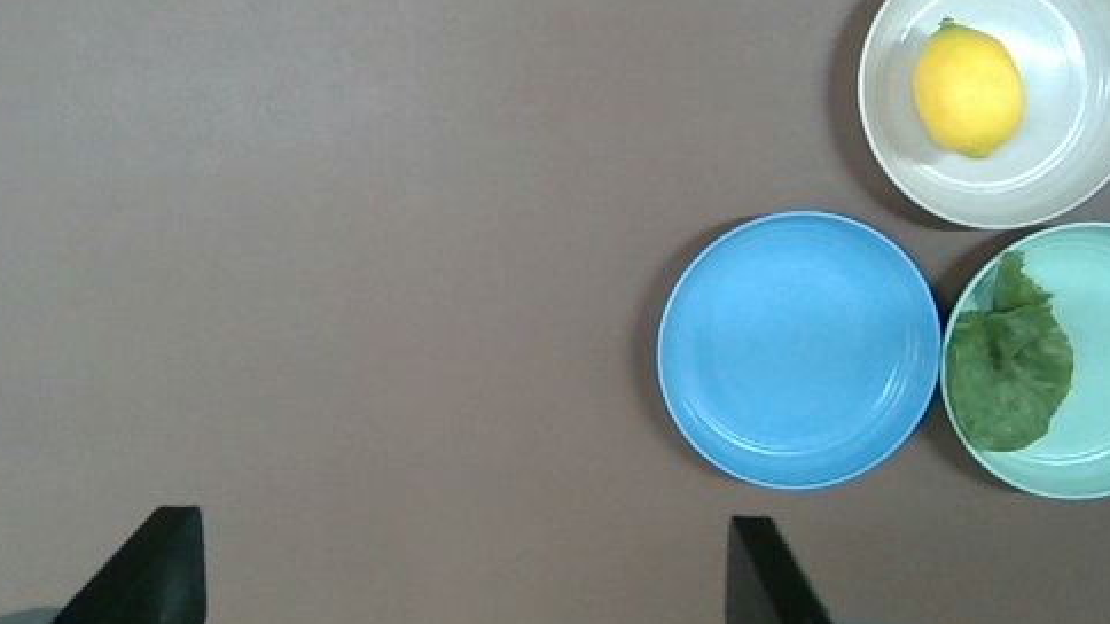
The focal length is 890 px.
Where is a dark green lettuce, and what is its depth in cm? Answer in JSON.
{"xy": [1007, 370], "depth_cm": 62.5}
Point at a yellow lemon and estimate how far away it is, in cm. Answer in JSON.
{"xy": [968, 92], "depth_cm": 56.7}
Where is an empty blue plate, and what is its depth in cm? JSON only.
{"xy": [799, 349], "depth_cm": 63.6}
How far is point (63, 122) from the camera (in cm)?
63.8
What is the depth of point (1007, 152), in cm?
61.4
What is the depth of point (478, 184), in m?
0.64
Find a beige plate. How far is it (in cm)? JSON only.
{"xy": [1076, 30], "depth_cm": 60.5}
